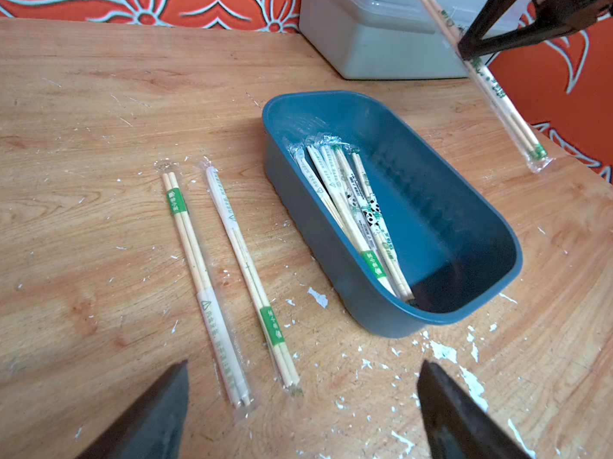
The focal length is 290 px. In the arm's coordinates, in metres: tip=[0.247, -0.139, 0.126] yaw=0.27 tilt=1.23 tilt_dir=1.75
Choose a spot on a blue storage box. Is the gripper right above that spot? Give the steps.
Blue storage box: pixel (456, 242)
Going straight down, the gripper lands at: (255, 434)
Error right in the picture ≈ 0.186 m
Error up in the picture ≈ 0.152 m
Picture right, in the arm's axes = (cos(yaw), sin(yaw)) = (cos(0.27), sin(0.27)) = (0.964, 0.267)
Picture up, in the arm's axes = (-sin(yaw), cos(yaw)) = (-0.267, 0.964)
Move = error right × picture right + error up × picture up = 0.186 × (0.964, 0.267) + 0.152 × (-0.267, 0.964) = (0.139, 0.196) m
New position = tip + move = (0.247, -0.139) + (0.139, 0.196) = (0.386, 0.057) m
Length of the move = √(0.139² + 0.196²) = 0.240 m
Lined up (within 0.02 m)? 0.240 ≥ 0.02, so no
